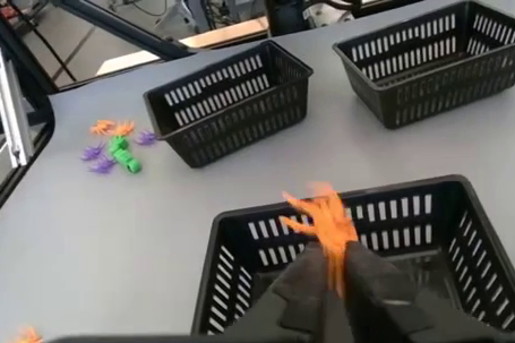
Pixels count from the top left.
**Question:** Suppose the orange spider-like trinket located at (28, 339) were carried across to the other side of the gripper. Would the gripper then be to the left of it, as the camera sees it?
**Answer:** yes

**Question:** Swinging the camera left or right would put the orange spider-like trinket farther from the centre of view. Which is it?
**Answer:** right

